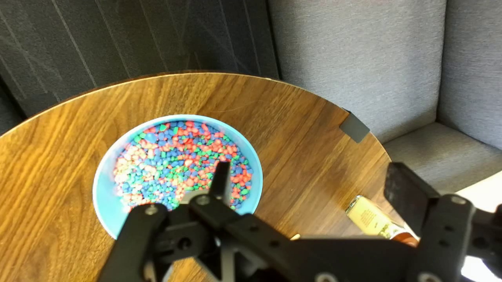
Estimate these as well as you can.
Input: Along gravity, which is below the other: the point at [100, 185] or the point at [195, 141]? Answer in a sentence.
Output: The one that's lower is the point at [195, 141].
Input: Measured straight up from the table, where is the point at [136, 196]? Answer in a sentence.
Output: Relative to the table, the height of the point at [136, 196] is 3.5 cm.
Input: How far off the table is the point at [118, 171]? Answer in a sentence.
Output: The point at [118, 171] is 4.0 cm above the table.
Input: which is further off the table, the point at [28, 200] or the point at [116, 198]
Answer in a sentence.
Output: Of the point at [28, 200] and the point at [116, 198], the point at [116, 198] is higher.
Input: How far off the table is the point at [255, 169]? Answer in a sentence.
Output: Measured up from the table, the point at [255, 169] is at 5.9 cm.
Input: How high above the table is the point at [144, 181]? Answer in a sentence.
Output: The point at [144, 181] is 3.4 cm above the table.
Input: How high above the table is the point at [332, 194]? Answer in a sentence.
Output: Relative to the table, the height of the point at [332, 194] is 0.0 cm.
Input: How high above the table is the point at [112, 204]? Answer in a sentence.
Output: Measured up from the table, the point at [112, 204] is at 4.6 cm.
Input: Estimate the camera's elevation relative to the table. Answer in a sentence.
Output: The lens's height over the table is 33.7 cm.
